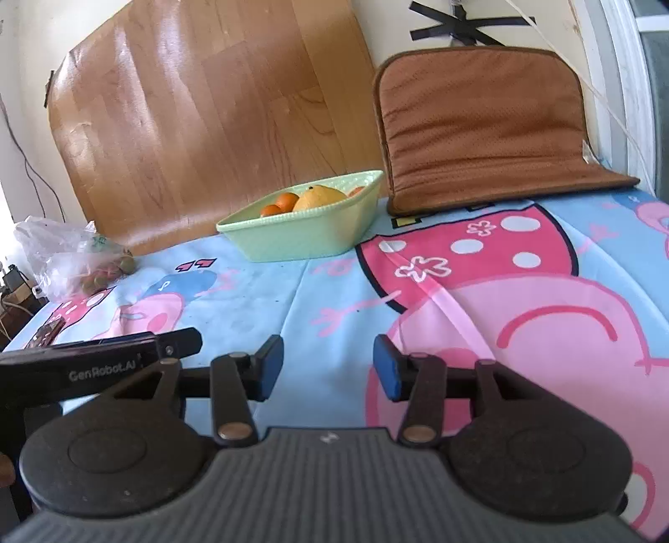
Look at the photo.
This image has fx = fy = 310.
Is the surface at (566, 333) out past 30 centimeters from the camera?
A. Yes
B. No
B. No
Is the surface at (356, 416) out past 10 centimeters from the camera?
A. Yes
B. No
A. Yes
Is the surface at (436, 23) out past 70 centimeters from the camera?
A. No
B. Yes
A. No
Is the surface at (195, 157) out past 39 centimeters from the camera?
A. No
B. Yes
B. Yes
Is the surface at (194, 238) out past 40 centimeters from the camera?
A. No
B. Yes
B. Yes
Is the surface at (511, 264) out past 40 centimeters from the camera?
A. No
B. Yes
A. No
